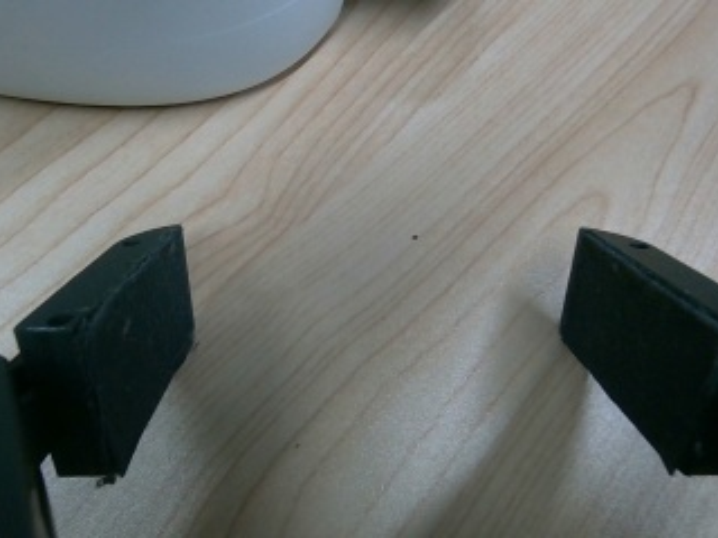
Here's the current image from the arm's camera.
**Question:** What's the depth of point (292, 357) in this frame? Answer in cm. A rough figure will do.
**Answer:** 10 cm

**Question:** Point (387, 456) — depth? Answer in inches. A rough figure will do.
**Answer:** 4 in

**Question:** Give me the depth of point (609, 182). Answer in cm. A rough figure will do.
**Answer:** 12 cm

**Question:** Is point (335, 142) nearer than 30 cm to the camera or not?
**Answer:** Yes

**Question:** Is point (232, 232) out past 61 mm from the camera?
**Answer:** Yes

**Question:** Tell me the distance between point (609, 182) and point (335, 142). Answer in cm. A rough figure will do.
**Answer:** 7 cm

